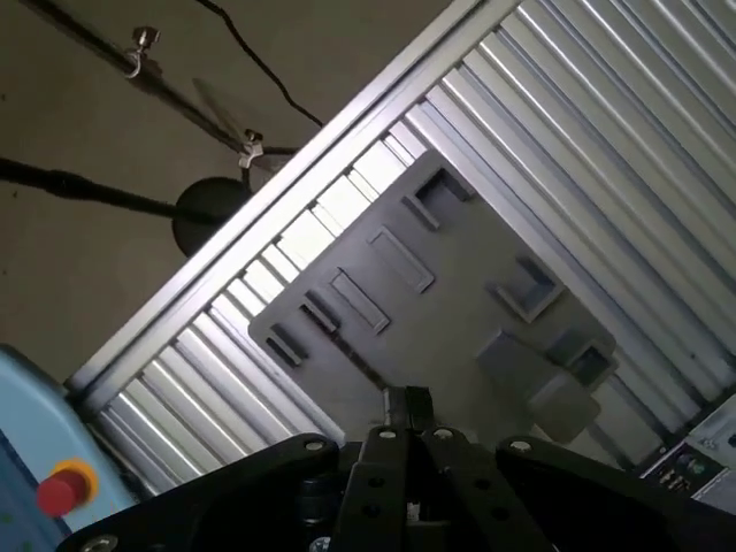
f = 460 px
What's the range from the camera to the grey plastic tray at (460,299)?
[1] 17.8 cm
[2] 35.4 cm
2
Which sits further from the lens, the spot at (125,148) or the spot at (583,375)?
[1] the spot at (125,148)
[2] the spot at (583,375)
1
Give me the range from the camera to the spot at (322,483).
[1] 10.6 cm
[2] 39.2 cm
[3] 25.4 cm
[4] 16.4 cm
1
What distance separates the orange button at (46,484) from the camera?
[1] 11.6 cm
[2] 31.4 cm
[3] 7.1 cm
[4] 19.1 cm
2
